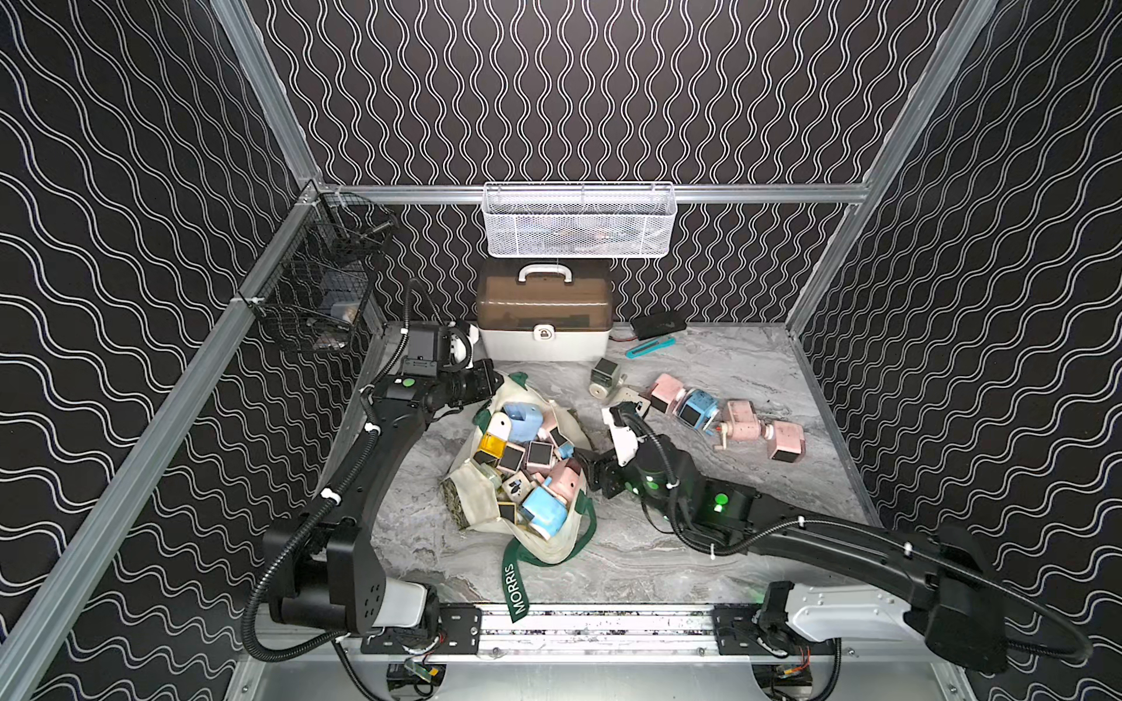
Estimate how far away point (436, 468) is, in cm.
96.1
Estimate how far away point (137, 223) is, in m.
0.549
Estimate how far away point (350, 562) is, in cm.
40.9
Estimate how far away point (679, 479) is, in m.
0.532
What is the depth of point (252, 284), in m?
0.740
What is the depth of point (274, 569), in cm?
38.7
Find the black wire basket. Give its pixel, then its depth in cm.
(311, 293), 95.3 cm
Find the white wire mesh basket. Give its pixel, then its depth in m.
(597, 217), 0.612 m
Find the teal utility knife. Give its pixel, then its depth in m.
(645, 347), 1.161 m
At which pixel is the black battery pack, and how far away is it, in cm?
(652, 326), 120.1 cm
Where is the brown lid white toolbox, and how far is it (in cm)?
(526, 311), 109.4 cm
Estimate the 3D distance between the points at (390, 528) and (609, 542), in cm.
43.9
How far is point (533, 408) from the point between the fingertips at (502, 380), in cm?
11.0
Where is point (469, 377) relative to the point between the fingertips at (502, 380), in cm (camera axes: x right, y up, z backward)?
-3.9, 0.7, 11.0
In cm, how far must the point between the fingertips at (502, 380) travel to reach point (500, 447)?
12.9
